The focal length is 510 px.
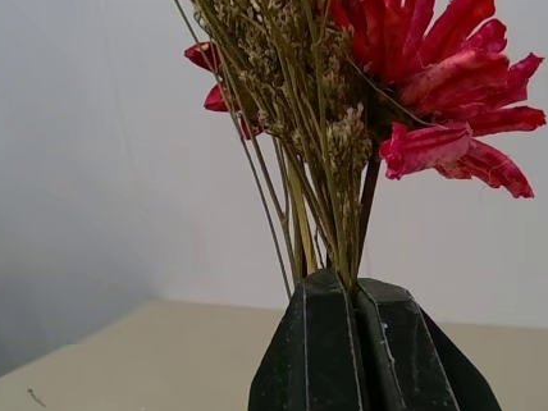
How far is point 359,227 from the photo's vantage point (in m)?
0.110

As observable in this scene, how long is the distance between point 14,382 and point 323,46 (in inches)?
27.49

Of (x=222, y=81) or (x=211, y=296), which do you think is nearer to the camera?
(x=222, y=81)

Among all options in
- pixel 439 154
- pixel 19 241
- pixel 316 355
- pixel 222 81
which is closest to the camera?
pixel 316 355

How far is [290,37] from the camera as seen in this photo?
0.336 feet

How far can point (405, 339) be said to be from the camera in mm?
67

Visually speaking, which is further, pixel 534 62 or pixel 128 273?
pixel 128 273

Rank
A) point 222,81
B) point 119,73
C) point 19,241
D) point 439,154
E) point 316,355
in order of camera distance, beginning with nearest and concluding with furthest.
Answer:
1. point 316,355
2. point 439,154
3. point 222,81
4. point 119,73
5. point 19,241

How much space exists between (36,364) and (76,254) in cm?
22.2

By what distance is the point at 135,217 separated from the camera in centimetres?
80.5

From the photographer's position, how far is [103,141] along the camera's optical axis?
79.7 centimetres

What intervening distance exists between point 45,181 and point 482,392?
2.984 feet

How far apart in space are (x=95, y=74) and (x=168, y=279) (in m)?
0.323

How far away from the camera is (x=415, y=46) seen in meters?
0.103

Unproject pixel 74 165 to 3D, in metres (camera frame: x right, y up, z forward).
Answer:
(-0.318, 0.063, 0.836)

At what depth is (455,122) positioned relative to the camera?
10.5 cm

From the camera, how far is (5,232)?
954 millimetres

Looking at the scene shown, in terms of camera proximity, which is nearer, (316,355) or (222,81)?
(316,355)

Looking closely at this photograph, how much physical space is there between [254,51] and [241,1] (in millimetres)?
10

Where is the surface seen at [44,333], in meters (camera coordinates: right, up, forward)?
(-0.445, -0.249, 0.989)

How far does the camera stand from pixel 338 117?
105 mm

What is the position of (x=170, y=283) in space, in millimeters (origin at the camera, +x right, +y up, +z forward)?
(-162, -124, 803)
